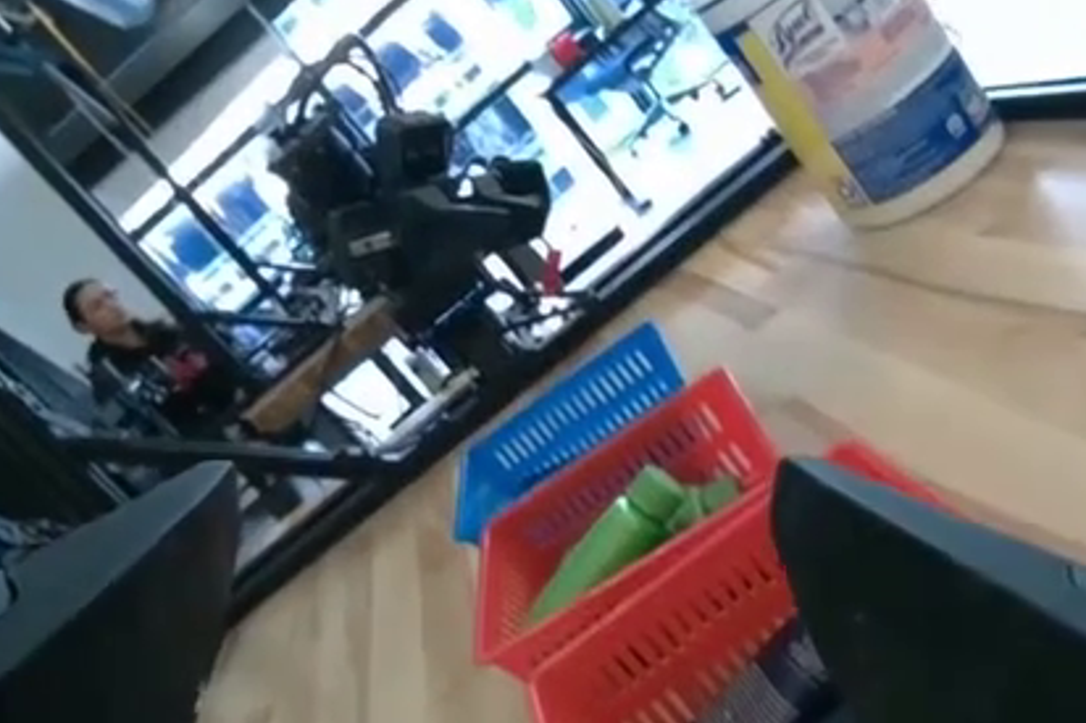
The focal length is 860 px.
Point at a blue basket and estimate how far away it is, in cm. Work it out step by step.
Pixel: (627, 379)
Edges: (458, 506), (666, 349)
Size in the image = sqrt((666 - 458)^2 + (506 - 349)^2) = 261 px
True size: about 16.0 cm
Distance = focal length * true size / size in the image = 860 * 16.0 / 261 = 52.7 cm
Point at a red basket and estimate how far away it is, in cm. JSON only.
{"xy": [698, 435], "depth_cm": 42.8}
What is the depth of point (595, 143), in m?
4.47
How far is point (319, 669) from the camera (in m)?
0.61
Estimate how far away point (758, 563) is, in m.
0.32
